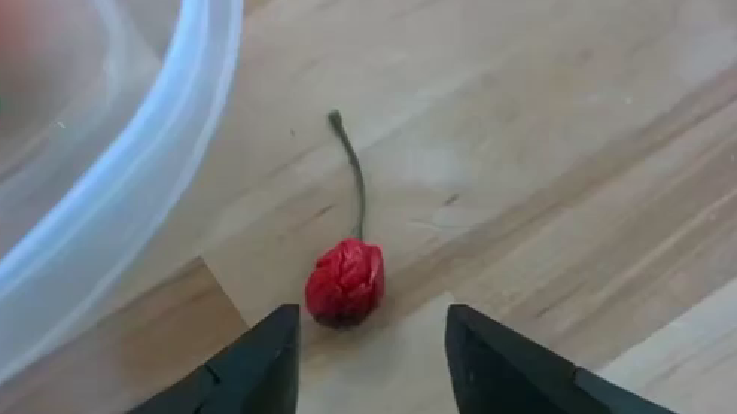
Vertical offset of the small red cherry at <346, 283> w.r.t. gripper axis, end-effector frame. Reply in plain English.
Approximately 0.3 inches up.
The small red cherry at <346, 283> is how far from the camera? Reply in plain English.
4.6 inches.
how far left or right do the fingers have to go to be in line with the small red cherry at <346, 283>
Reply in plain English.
Probably 0.3 inches left.
